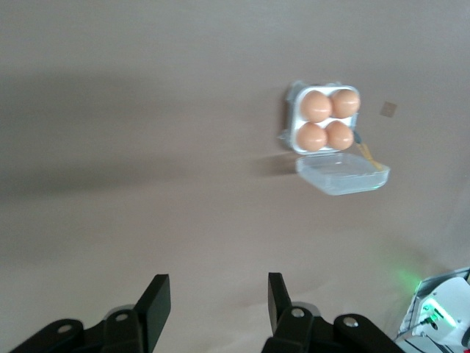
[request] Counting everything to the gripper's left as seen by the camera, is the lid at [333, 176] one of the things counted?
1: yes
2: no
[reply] 2: no
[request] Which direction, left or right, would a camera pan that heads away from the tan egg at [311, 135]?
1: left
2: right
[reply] 1: left
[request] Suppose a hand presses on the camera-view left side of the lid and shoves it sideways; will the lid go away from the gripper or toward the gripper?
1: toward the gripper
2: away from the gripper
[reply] 2: away from the gripper
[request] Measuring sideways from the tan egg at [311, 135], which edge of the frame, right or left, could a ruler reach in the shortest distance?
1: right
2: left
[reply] 1: right
